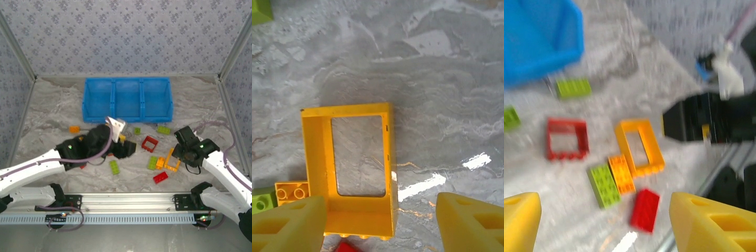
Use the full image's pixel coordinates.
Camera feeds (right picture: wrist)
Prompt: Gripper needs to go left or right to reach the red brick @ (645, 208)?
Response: Right, that's it.

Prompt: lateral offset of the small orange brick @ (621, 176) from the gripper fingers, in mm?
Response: About 28 mm to the right, I think.

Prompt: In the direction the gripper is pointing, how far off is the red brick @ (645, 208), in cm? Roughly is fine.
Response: 17 cm forward.

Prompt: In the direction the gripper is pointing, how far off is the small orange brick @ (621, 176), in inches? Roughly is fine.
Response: Something like 8 in.

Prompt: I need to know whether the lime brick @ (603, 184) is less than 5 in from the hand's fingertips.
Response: Nope.

